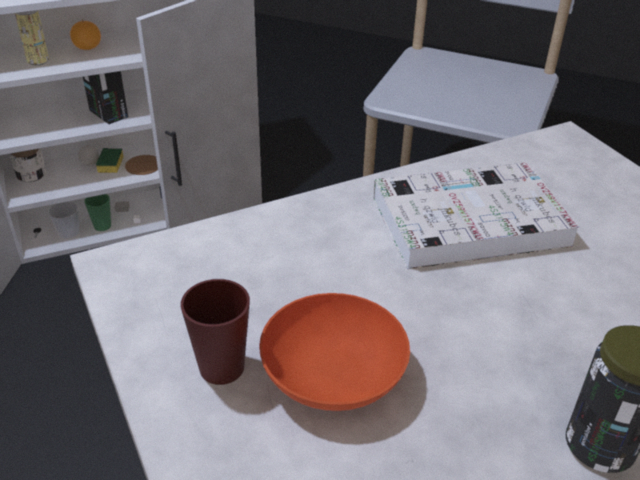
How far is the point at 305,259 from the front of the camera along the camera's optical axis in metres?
0.98

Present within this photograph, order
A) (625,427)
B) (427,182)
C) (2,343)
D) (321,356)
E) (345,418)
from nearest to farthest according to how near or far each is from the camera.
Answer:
(625,427), (345,418), (321,356), (427,182), (2,343)

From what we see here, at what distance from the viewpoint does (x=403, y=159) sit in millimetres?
2338

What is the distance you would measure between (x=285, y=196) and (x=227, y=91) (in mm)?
508

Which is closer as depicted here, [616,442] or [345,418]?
[616,442]

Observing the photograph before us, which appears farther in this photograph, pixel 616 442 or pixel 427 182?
pixel 427 182

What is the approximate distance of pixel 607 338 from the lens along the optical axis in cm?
67.0

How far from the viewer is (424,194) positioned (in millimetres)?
1041

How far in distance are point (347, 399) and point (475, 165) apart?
530mm

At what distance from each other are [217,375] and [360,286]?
0.24 m

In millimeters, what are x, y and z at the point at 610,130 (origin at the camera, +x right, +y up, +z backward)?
(1076, 407, -2678)

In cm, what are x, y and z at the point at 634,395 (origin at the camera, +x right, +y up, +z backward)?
(28.2, -13.9, -64.7)

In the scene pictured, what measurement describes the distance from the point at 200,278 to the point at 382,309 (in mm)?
253

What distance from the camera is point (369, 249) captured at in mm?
996

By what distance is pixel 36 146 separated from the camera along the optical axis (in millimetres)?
1843

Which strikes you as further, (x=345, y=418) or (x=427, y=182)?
(x=427, y=182)

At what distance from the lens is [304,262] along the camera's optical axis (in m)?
0.97

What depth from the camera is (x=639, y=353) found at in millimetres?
655

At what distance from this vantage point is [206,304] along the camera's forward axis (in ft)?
2.62

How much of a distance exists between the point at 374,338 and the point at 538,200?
0.36 metres

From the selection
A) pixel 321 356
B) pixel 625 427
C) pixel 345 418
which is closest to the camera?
pixel 625 427

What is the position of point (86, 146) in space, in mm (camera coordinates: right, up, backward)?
(-661, 264, -2053)

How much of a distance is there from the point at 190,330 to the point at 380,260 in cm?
31.9
